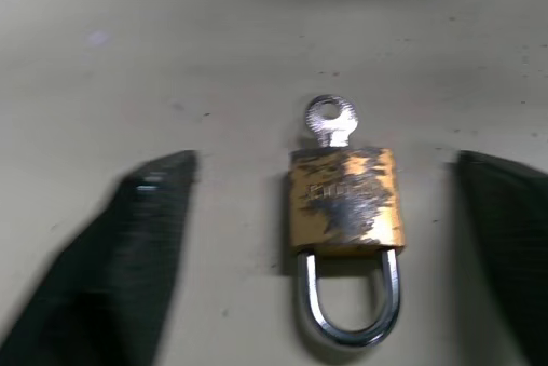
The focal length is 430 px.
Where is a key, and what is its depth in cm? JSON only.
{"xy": [330, 119], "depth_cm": 10.4}
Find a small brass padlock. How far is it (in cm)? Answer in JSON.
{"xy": [345, 201], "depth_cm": 8.6}
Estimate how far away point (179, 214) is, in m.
0.091
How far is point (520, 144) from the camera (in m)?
0.100
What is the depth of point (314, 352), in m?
0.079
